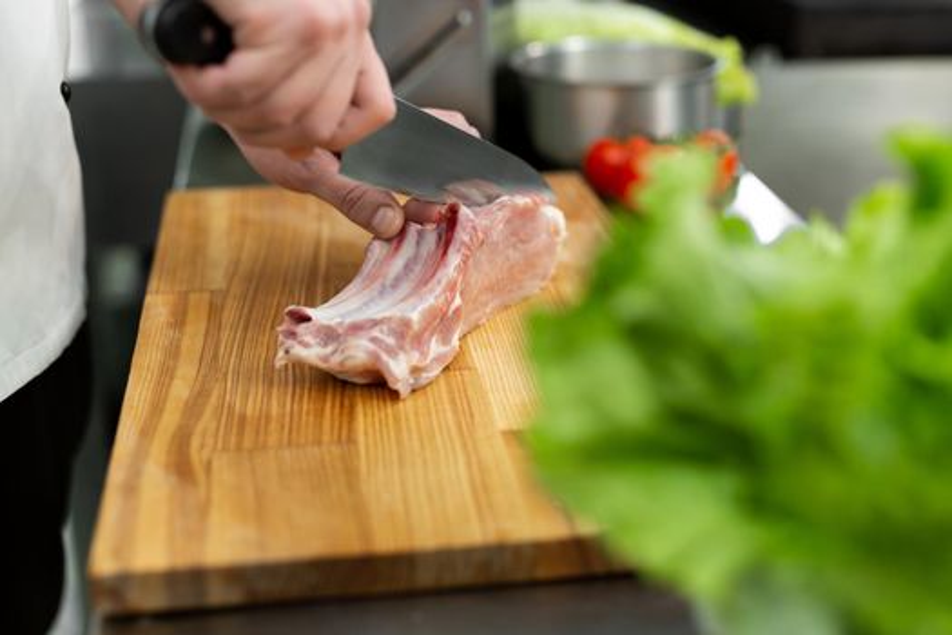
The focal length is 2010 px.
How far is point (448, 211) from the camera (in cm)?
122.3
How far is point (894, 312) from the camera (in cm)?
79.3
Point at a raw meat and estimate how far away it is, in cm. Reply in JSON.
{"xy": [427, 294], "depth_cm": 117.5}
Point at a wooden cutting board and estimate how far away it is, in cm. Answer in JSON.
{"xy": [314, 434], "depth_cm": 108.8}
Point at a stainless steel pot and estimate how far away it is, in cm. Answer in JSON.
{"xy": [612, 93], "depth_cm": 148.6}
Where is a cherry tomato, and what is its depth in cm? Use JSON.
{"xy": [606, 166], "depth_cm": 145.2}
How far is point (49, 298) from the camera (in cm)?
124.6
